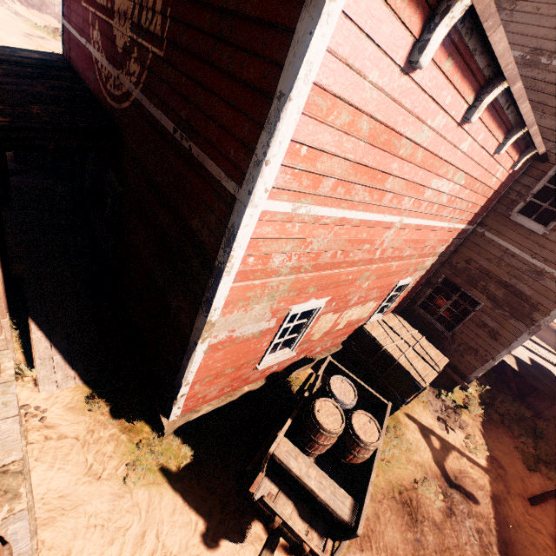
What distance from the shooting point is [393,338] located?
7.88m

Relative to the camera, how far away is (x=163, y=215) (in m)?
3.94

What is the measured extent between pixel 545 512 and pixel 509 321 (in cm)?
513

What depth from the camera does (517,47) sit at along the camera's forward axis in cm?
733

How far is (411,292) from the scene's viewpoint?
29.3ft

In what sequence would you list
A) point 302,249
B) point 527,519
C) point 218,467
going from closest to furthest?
1. point 302,249
2. point 218,467
3. point 527,519

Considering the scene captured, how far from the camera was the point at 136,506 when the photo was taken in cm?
441

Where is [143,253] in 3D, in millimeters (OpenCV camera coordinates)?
(-2295, -423, 4754)

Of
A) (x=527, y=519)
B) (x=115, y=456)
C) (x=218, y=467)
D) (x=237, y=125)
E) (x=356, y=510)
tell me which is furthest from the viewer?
(x=527, y=519)

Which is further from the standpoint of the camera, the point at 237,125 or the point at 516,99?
the point at 516,99

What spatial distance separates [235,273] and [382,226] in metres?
2.69

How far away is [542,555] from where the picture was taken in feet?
21.3

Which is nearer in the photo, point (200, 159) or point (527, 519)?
point (200, 159)

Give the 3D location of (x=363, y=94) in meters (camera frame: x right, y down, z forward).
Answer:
(0.76, -1.64, 2.48)

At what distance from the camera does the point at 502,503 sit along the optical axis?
7.16 metres

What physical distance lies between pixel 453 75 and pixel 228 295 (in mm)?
3464

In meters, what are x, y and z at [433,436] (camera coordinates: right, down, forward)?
(4.46, 4.56, 7.99)

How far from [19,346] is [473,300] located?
11756mm

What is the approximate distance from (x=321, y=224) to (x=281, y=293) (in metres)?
1.15

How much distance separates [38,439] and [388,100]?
693cm

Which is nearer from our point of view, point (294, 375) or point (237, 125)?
point (237, 125)

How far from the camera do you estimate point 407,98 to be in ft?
9.34

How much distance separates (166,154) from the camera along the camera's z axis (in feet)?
12.1
